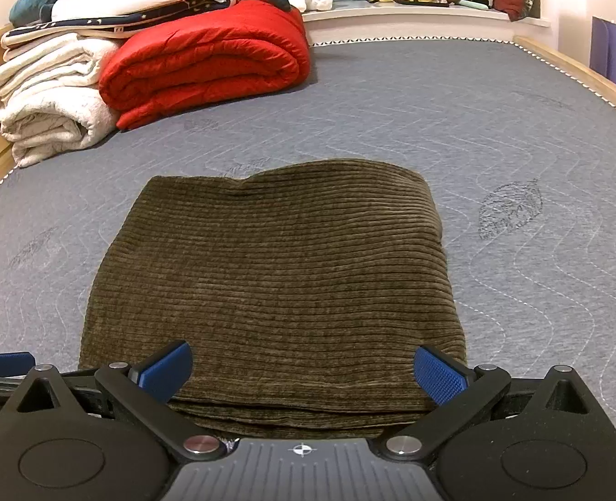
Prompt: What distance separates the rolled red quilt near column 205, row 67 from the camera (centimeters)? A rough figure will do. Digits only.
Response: 85

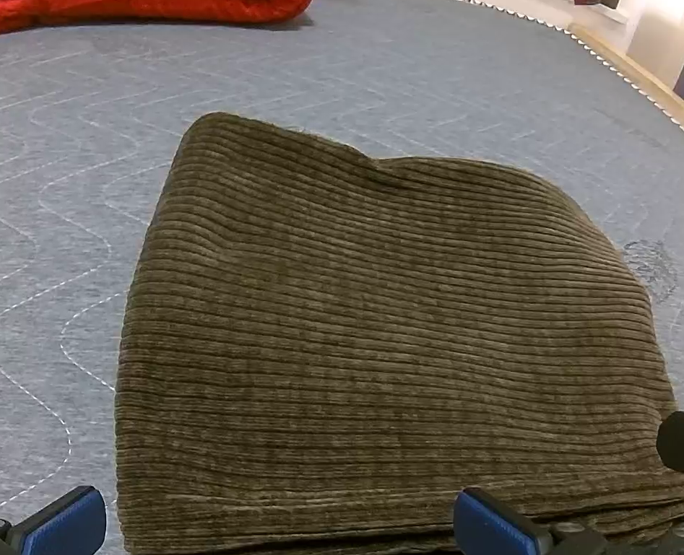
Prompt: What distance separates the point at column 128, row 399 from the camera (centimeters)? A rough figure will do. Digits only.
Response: 18

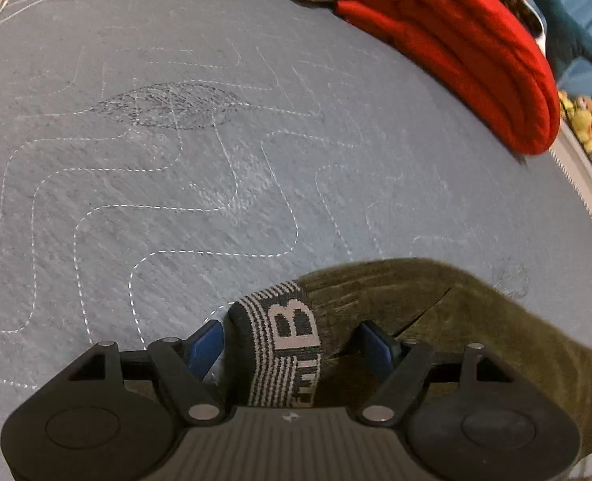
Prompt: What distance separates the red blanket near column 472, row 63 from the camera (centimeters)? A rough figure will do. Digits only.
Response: 50

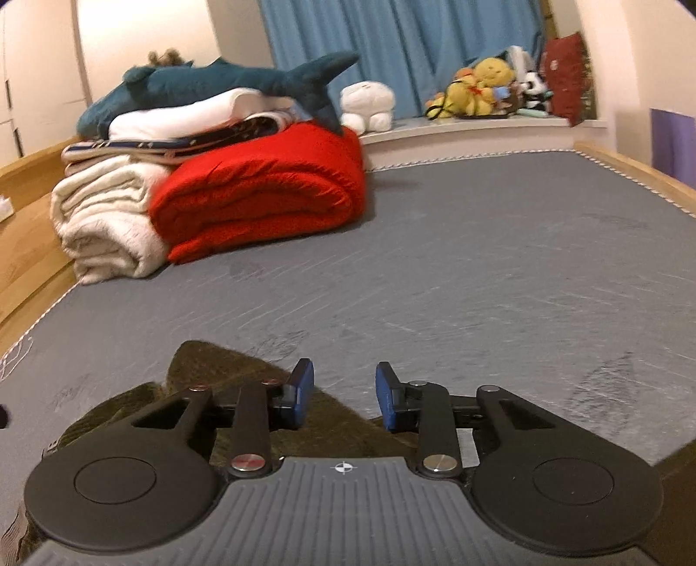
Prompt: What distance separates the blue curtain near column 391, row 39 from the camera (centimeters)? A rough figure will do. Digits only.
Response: 152

